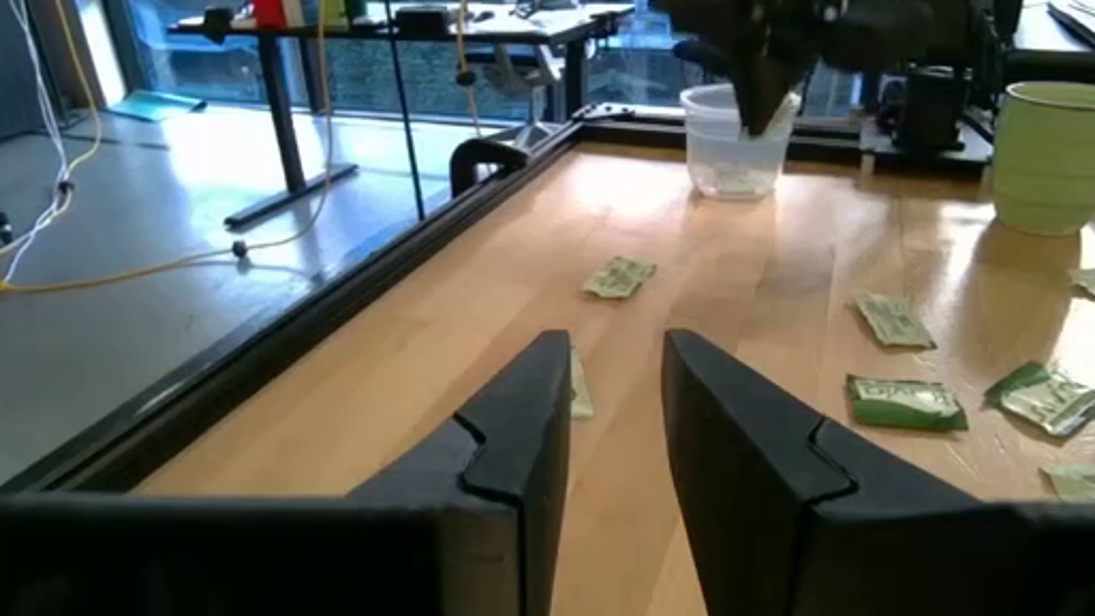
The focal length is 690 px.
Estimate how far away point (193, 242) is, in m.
2.82
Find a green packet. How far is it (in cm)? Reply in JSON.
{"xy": [895, 401], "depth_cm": 35.8}
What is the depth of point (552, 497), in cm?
8.0
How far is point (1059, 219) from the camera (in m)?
0.53
